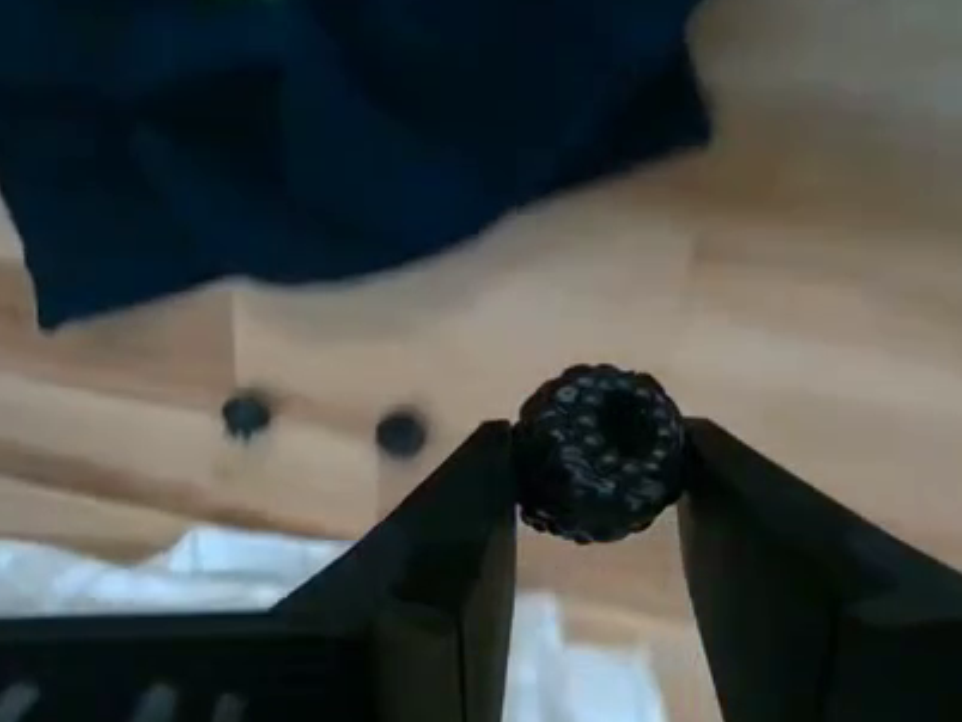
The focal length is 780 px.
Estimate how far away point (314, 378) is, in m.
0.25
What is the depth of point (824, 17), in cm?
18.5
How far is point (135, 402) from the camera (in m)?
0.27
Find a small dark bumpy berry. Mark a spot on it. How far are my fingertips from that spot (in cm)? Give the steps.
Where the fingertips would meet: pixel (604, 455), depth ≈ 10.9 cm
Small dark bumpy berry: pixel (599, 453), depth ≈ 9.4 cm
Forward = object depth - fingertip depth = 9.4 - 10.9 = -1.5 cm
Right of the fingertips ≈ -0.2 cm
Down from the fingertips ≈ -0.3 cm
Distance = sqrt(forward^2 + right^2 + down^2) = sqrt((-1.5)^2 + (-0.2)^2 + (-0.3)^2) = 1.5 cm
